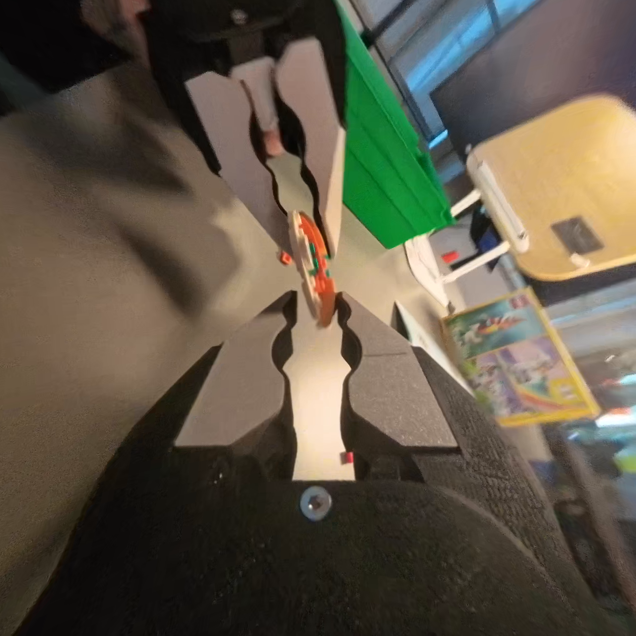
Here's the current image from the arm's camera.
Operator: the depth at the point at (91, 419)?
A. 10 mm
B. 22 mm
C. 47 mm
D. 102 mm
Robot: D.
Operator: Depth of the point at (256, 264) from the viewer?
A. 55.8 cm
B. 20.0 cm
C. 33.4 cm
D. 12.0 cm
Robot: B.
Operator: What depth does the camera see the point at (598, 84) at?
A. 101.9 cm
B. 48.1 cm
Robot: A.
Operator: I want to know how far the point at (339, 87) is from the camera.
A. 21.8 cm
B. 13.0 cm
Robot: B.
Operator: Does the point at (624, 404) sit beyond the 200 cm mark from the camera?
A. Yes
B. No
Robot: A.
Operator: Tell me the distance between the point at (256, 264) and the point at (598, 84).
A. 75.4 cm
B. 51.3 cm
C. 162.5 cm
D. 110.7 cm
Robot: C.
